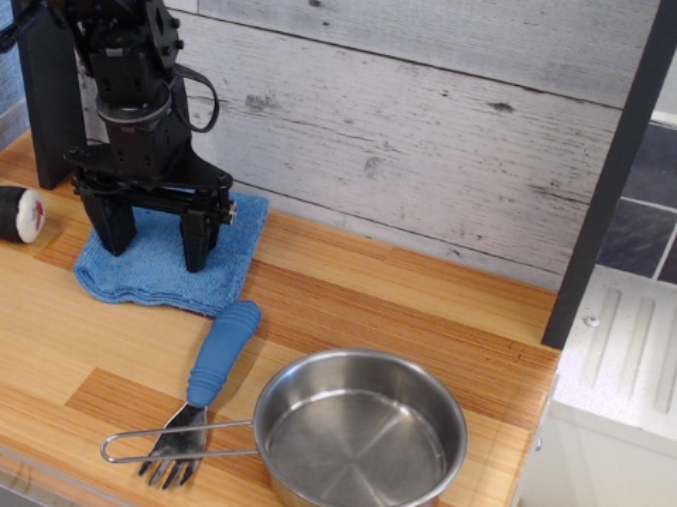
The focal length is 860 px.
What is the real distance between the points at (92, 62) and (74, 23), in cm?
2.9
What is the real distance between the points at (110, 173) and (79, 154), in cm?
2.7
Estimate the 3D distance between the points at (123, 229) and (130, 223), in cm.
0.9
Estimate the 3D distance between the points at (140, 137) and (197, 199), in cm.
4.8
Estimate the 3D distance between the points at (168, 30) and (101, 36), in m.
0.034
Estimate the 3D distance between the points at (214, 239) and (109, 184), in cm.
7.0
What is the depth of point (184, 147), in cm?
49.4
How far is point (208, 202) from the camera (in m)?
0.481
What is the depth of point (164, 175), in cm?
47.8
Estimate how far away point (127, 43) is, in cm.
42.3
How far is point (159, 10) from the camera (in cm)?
41.1
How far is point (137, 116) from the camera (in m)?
0.440
